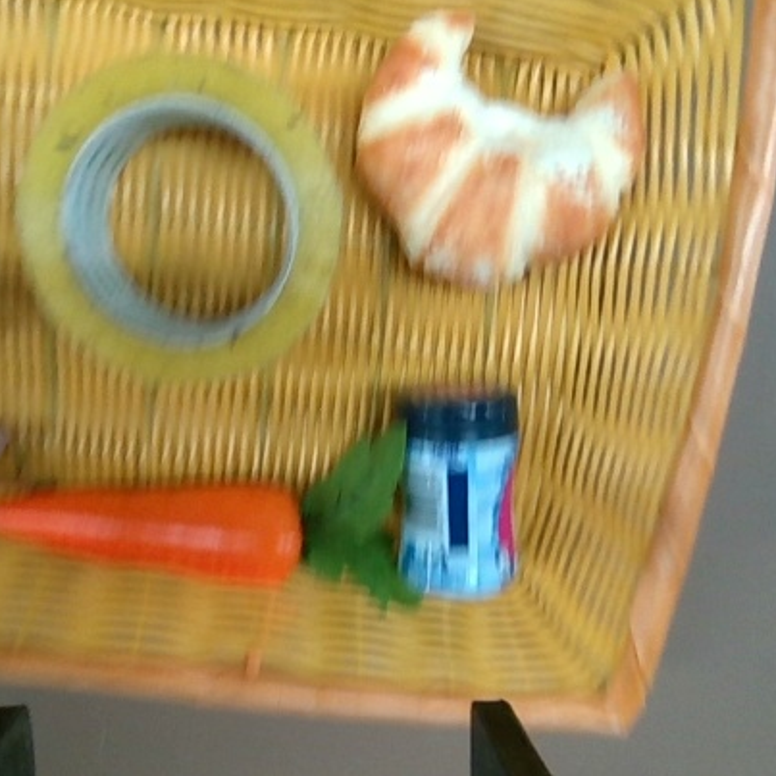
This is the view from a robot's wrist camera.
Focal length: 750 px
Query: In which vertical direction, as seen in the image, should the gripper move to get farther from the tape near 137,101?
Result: Down
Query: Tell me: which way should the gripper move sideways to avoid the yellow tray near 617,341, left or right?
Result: Left
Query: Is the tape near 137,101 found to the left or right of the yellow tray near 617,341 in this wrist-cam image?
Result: Left
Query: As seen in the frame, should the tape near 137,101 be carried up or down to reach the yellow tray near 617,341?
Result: Down
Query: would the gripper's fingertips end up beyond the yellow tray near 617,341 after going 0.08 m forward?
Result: No
